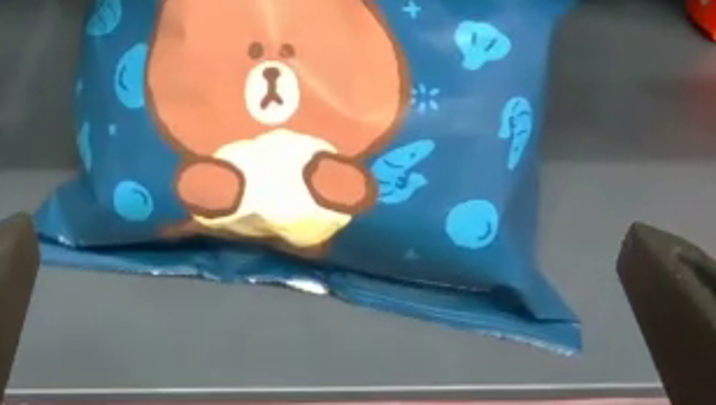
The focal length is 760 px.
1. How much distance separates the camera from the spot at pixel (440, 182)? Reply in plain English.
Estimated at 23 cm.
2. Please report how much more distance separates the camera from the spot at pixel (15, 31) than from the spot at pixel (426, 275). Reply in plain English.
The spot at pixel (15, 31) is farther by 14 cm.
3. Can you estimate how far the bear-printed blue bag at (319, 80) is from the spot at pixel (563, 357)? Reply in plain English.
Around 12 cm.
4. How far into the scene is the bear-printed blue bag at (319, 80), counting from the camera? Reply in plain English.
Maybe 22 cm.
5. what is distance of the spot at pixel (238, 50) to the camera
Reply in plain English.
The depth is 21 cm.
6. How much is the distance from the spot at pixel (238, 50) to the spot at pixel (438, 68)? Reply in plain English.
Looks like 6 cm.
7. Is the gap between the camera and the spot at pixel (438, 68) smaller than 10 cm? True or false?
false
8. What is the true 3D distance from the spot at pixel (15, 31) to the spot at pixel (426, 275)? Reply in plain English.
~27 cm
